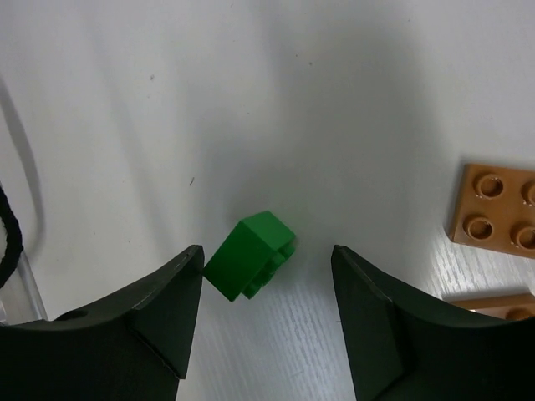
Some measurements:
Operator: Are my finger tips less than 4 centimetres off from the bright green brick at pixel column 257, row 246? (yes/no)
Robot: Yes
